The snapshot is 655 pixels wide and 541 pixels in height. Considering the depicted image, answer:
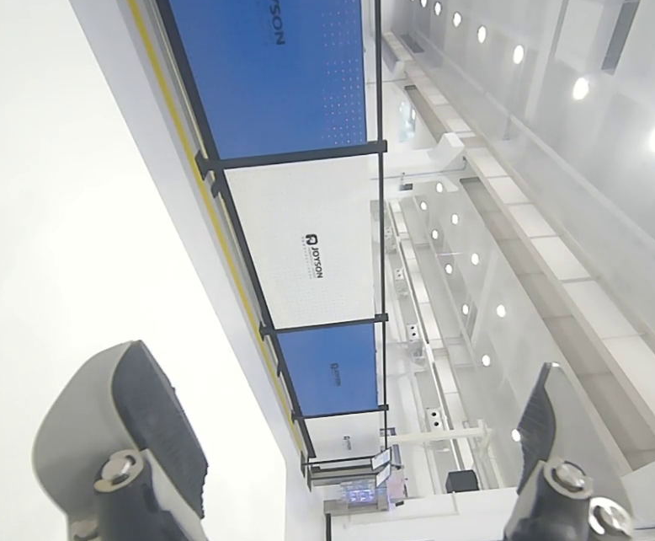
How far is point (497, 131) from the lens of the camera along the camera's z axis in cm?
589.1

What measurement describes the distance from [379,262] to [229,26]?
4.945 feet

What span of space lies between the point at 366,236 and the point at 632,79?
3.037 meters

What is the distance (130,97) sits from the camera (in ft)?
5.456

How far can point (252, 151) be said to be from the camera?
91.79 inches

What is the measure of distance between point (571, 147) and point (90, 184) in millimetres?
5188

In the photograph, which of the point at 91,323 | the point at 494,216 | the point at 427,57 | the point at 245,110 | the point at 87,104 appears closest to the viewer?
the point at 91,323

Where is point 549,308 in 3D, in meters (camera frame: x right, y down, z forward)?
(2.909, 0.497, 4.766)

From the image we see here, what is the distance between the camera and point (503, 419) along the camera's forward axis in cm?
519.5

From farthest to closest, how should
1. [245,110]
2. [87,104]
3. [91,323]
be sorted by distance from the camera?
[245,110], [87,104], [91,323]

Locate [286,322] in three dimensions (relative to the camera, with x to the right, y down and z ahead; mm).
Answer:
(-315, 416, 2949)

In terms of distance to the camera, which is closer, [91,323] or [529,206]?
[91,323]

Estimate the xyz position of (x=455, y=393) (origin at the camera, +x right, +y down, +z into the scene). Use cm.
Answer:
(211.6, 199.9, 581.5)

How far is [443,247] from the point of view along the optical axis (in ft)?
22.895

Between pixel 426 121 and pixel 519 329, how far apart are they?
4.075m

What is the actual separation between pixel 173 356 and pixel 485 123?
263.18 inches

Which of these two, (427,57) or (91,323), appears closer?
(91,323)

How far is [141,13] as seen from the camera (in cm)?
182.8

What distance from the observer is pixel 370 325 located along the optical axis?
297.7 centimetres

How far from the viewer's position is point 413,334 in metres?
6.285

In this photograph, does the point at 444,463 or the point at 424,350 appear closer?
the point at 444,463

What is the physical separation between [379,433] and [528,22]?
5070mm

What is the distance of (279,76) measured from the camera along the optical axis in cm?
214.7
